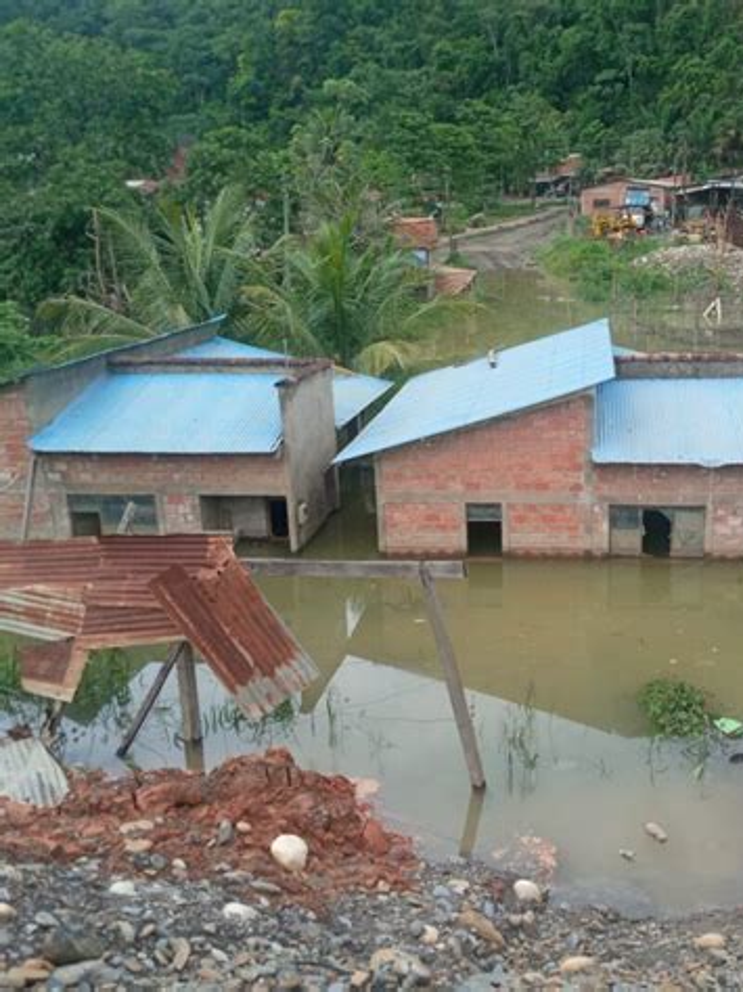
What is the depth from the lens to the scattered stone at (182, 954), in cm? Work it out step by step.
Opposite edges: (183, 937), (180, 971)
Physical size across the view ~ 19.2 cm
Apparent size = sqrt((183 - 180)**2 + (971 - 937)**2) = 34 px
Focal length ~ 1110 px
Depth = focal length * physical size / apparent size = 1110 * 19.2 / 34 = 626.8 cm
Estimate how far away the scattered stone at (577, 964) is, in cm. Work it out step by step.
Opposite edges: (559, 966), (595, 962)
Physical size across the view ~ 23.8 cm
Apparent size = sqrt((595 - 559)**2 + (966 - 962)**2) = 36 px
Depth = focal length * physical size / apparent size = 1110 * 23.8 / 36 = 733.8 cm
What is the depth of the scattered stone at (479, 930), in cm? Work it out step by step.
Opposite edges: (460, 912), (505, 944)
Physical size across the view ~ 38.0 cm
Apparent size = sqrt((505 - 460)**2 + (944 - 912)**2) = 55 px
Depth = focal length * physical size / apparent size = 1110 * 38.0 / 55 = 766.9 cm
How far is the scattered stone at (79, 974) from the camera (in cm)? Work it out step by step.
Opposite edges: (49, 982), (104, 967)
Physical size across the view ~ 29.9 cm
Apparent size = sqrt((104 - 49)**2 + (982 - 967)**2) = 57 px
Depth = focal length * physical size / apparent size = 1110 * 29.9 / 57 = 582.3 cm
